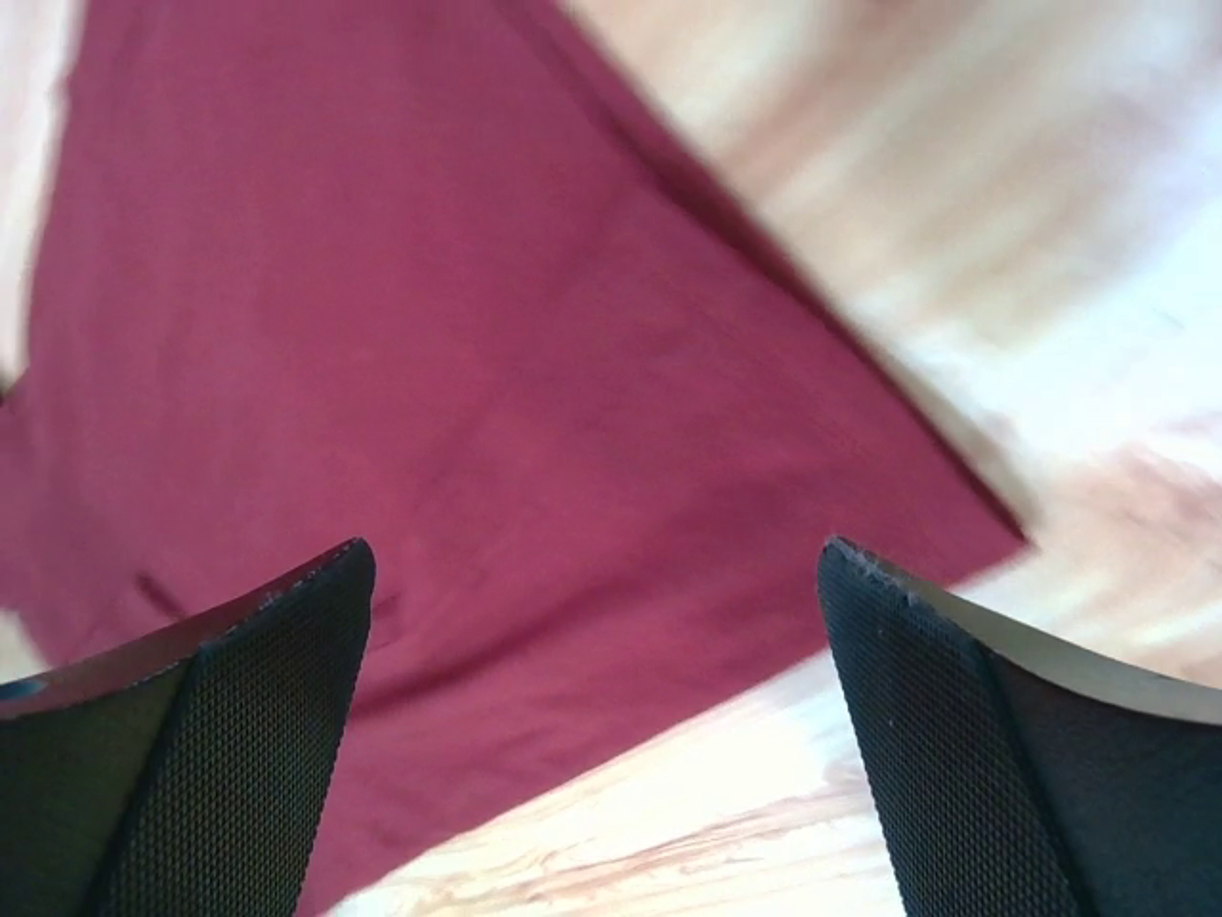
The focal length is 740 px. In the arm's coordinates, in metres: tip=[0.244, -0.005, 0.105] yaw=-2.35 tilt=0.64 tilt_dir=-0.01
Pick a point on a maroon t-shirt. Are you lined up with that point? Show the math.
Maroon t-shirt: at (384, 277)
Where the gripper would land, going straight down: (738, 413)
Offset right in the image ≈ -0.132 m
Offset up in the image ≈ 0.030 m
Image right, in the arm's axes = (cos(yaw), sin(yaw)) = (cos(-2.35), sin(-2.35)) = (-0.703, -0.711)
Image up, in the arm's axes = (-sin(yaw), cos(yaw)) = (0.711, -0.703)
Move = offset right × image right + offset up × image up = -0.132 × (-0.703, -0.711) + 0.030 × (0.711, -0.703) = (0.114, 0.073) m
Target = tip + move = (0.244, -0.005) + (0.114, 0.073) = (0.358, 0.068) m
Length of the move = √(0.114² + 0.073²) = 0.135 m
Lined up (within 0.02 m)? 0.135 ≥ 0.02, so no
